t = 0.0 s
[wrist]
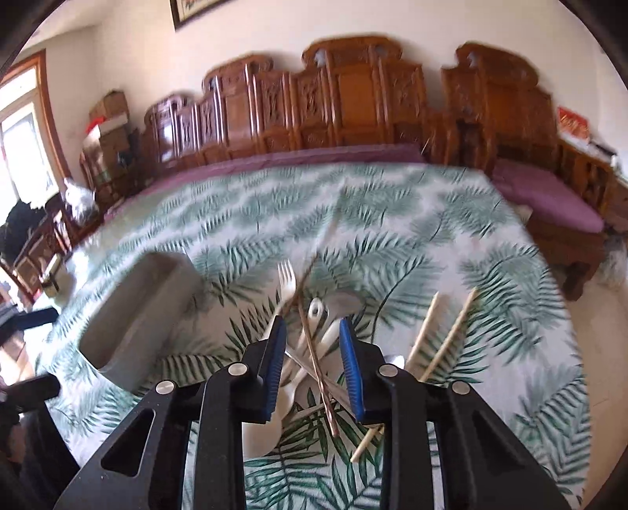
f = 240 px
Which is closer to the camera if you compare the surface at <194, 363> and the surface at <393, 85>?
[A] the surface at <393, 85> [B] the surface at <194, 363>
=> B
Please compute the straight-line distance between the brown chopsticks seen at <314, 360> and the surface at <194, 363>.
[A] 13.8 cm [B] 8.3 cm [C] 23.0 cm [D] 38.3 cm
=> A
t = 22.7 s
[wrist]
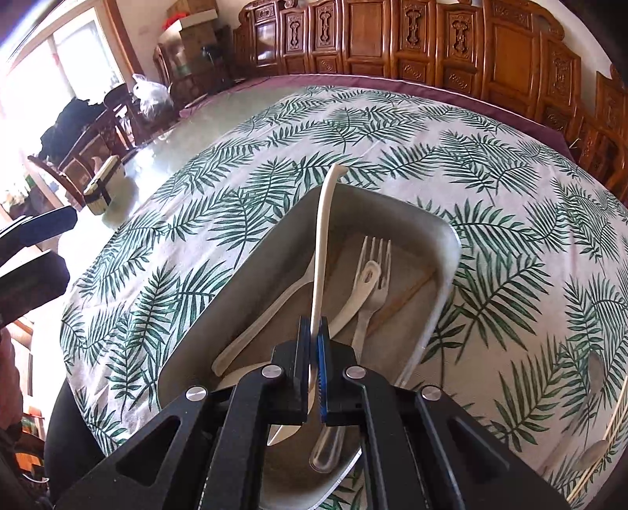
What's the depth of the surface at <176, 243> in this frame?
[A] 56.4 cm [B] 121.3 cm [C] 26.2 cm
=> C
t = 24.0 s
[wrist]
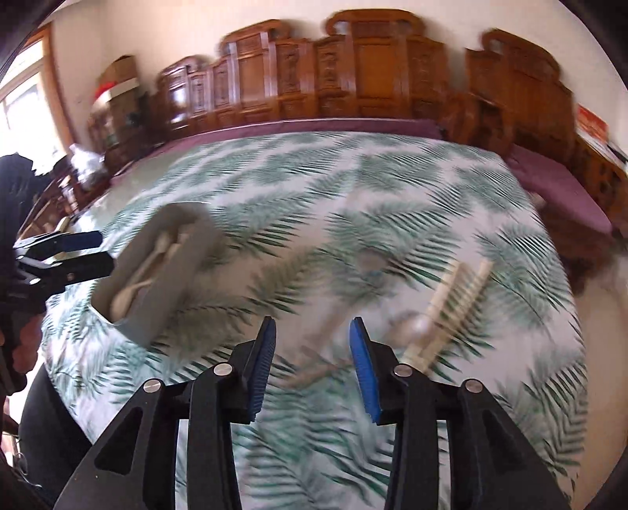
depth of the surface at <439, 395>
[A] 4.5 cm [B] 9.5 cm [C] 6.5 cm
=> C
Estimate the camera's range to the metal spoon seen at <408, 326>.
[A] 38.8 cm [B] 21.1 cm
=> B
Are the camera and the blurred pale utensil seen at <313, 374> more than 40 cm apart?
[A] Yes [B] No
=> B
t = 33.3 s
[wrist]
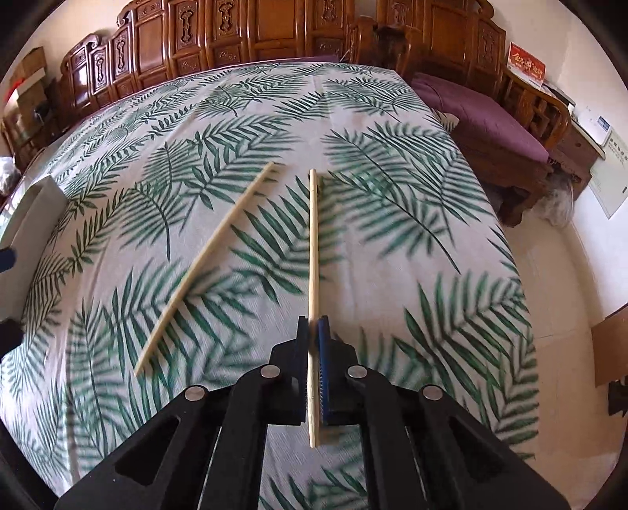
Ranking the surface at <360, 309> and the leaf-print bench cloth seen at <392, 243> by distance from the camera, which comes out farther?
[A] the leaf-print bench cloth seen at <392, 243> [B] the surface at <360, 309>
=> A
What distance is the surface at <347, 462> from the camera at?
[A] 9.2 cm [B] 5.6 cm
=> A
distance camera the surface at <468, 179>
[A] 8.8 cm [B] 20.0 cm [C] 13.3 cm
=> B
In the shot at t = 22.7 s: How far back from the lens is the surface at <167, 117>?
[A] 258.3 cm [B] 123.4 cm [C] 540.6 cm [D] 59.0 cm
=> B
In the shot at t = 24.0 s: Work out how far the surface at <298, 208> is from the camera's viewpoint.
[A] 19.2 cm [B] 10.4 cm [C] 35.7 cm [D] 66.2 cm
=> C
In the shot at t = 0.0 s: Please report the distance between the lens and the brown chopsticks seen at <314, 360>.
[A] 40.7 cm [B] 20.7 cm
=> B
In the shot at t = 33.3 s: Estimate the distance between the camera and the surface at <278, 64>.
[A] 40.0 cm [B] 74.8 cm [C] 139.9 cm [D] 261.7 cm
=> A
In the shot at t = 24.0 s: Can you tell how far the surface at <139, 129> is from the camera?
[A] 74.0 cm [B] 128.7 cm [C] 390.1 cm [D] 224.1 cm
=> B
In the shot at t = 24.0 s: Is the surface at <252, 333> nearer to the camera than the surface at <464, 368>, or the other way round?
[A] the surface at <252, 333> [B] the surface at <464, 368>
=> B
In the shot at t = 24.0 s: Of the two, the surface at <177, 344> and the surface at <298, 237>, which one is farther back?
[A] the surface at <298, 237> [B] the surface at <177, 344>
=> A
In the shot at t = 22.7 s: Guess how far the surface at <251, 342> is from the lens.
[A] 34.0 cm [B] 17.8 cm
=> B
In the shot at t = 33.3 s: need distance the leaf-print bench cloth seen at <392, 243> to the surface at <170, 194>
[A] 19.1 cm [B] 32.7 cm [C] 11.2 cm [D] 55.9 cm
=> A
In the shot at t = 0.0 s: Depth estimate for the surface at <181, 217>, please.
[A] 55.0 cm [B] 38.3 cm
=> A
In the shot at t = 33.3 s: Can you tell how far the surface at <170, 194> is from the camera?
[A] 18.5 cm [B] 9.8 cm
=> A
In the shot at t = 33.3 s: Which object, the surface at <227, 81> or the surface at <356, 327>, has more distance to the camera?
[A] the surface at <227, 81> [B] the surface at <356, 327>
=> A
